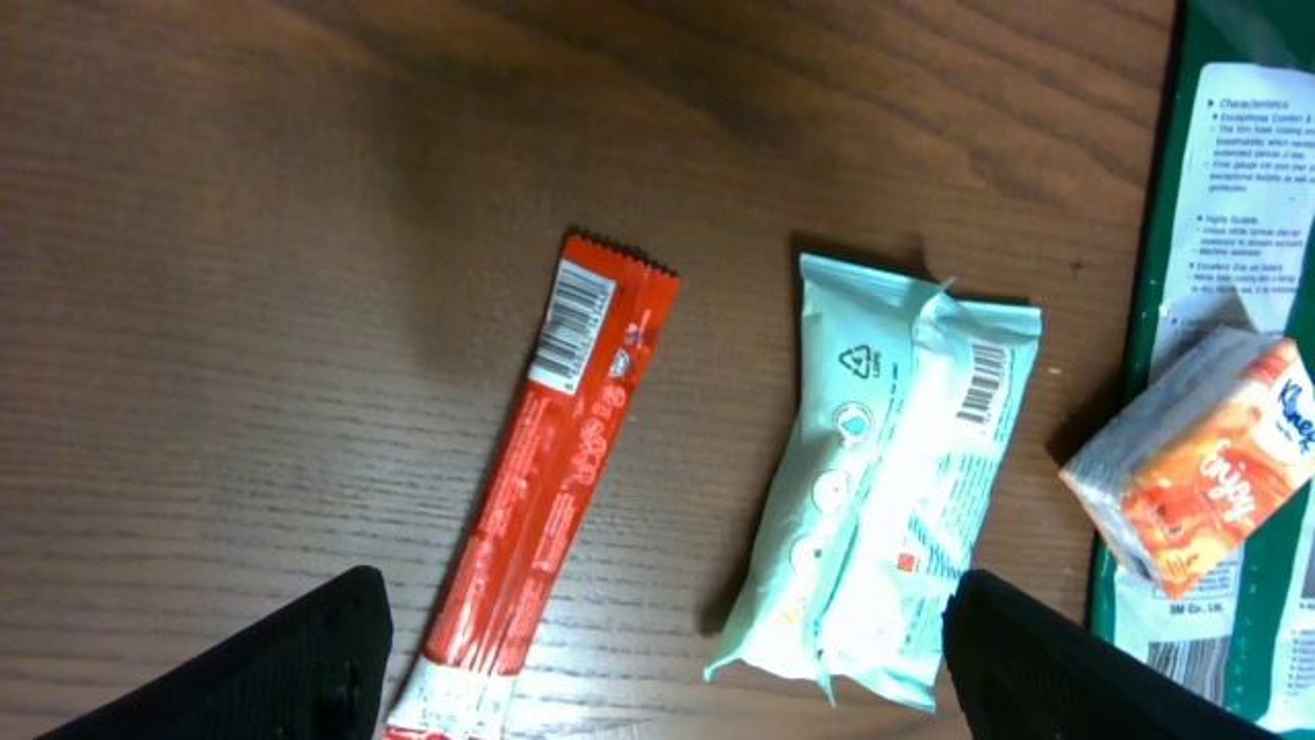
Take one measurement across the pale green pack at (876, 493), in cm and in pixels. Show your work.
Physical size ≈ 6.6 cm
Edges: (777, 471), (981, 518)
Apparent size = √((981 - 777)² + (518 - 471)²) = 209 px
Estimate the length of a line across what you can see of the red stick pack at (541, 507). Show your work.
Physical size ≈ 2.7 cm
Edges: (488, 488), (578, 521)
Apparent size = √((578 - 488)² + (521 - 488)²) = 96 px
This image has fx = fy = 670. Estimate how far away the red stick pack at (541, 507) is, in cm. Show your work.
Depth = focal length · physical size / apparent size = 670 · 2.7 / 96 = 18.8 cm
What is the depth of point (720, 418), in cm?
20.1
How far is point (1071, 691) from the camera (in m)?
0.068
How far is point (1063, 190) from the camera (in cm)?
21.3
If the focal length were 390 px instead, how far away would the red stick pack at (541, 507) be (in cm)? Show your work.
Depth = focal length · physical size / apparent size = 390 · 2.7 / 96 = 11.0 cm
